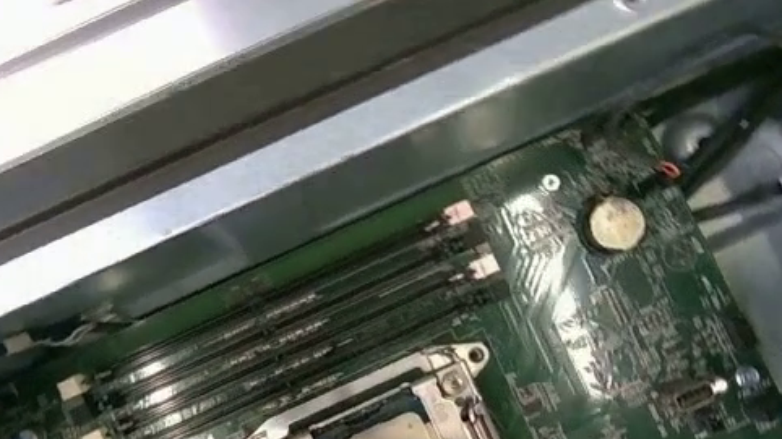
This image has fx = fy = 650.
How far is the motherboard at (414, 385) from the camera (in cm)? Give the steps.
Real size ≈ 27.9 cm
Endpoints: (18, 378), (776, 393)
Size in the image = √((776 - 18)² + (393 - 378)²) = 758 px
Depth = focal length × real size / size in the image = 650 × 27.9 / 758 = 23.9 cm
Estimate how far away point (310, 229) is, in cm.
22.0
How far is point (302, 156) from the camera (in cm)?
9.1
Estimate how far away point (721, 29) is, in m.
0.195
